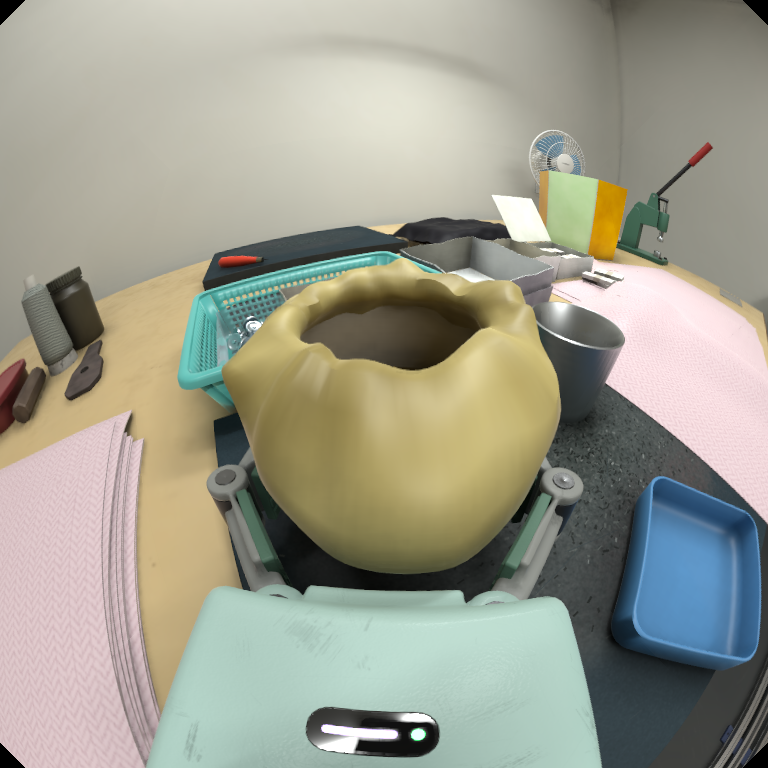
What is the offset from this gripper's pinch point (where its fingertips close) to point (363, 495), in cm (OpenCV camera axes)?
(-0.8, -0.4, -8.2)

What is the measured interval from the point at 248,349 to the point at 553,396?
7.7 centimetres

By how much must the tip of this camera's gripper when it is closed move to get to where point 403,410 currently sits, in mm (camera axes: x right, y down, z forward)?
(-1, -18, -76)

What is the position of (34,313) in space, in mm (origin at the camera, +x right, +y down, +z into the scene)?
(-485, -98, 236)

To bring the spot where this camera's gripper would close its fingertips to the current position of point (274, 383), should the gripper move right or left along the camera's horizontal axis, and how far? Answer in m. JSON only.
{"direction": "left", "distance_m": 0.029}

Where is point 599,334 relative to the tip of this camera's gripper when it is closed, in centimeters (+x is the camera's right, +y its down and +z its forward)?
(14.7, -5.8, 5.1)

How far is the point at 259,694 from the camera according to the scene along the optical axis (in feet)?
0.10

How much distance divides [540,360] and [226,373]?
3.08 inches

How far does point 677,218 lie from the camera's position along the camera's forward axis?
112.5cm

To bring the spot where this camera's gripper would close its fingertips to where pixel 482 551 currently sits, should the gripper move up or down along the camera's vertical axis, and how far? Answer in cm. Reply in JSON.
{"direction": "down", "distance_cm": 5.2}

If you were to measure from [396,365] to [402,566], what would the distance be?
11.0 centimetres

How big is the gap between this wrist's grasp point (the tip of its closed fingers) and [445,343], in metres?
0.05

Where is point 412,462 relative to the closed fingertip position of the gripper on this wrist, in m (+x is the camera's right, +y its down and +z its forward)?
(0.000, -0.010, -0.081)

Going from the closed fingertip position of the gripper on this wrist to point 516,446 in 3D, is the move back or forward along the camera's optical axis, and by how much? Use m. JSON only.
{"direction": "back", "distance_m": 0.076}

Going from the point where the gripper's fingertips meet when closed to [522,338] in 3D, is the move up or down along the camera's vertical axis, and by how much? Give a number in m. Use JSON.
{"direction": "up", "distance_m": 0.035}

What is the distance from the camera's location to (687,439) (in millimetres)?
156

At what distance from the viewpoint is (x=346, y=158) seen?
799mm

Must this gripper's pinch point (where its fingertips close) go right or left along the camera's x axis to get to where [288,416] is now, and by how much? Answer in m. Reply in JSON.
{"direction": "left", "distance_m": 0.024}

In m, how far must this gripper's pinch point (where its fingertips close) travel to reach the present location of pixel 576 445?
0.12

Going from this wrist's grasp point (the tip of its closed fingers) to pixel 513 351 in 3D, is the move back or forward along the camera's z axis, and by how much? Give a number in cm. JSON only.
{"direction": "back", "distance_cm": 6.5}
